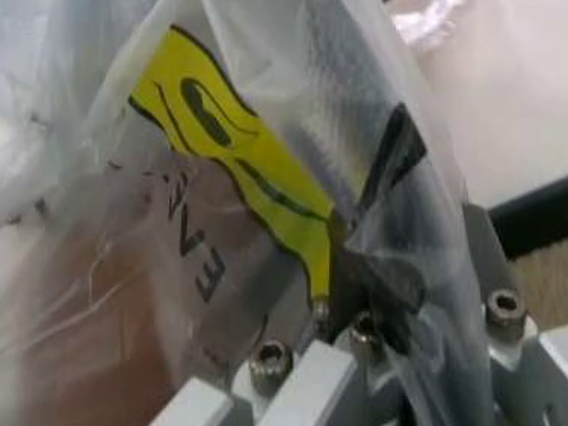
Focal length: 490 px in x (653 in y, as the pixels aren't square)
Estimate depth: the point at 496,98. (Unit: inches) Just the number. 15.1
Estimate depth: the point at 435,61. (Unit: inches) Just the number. 14.8
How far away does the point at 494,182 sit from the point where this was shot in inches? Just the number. 16.4
